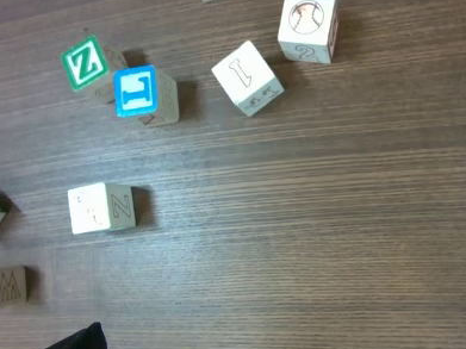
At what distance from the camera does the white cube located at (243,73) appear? 23 cm.
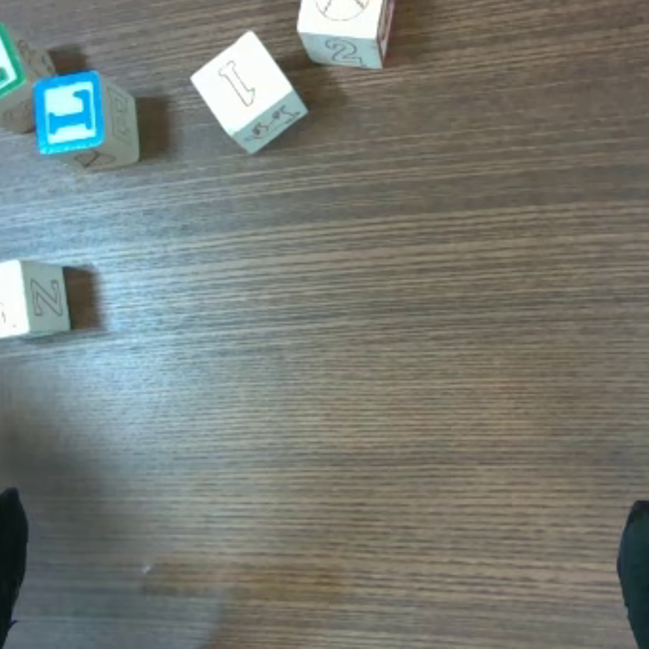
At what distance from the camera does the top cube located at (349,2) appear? 22 cm.
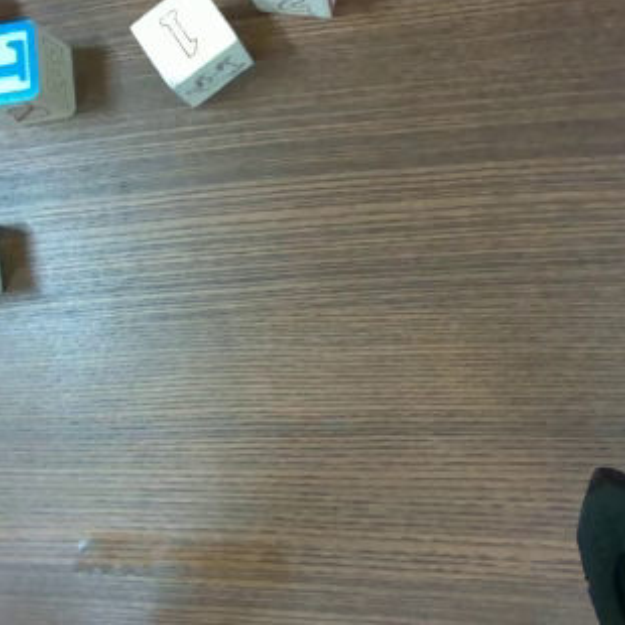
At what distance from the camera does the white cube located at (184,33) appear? 23 cm.
